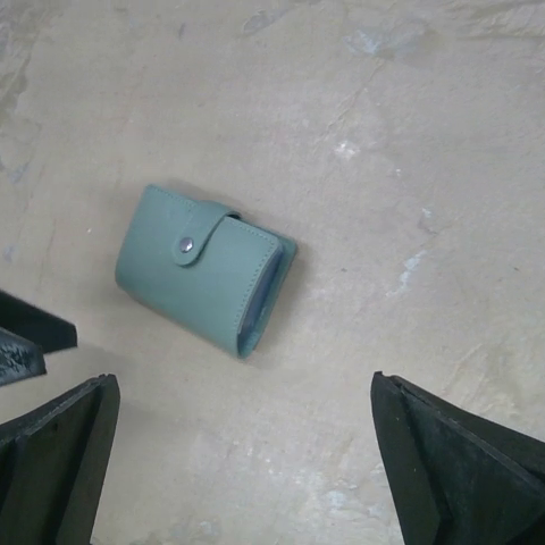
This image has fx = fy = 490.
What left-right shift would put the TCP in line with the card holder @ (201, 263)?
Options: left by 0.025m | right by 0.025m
left by 0.025m
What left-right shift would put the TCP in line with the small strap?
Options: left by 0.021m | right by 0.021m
left by 0.021m
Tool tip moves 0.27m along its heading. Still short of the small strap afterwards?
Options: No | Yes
No
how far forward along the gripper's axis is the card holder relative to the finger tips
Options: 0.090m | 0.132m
0.132m
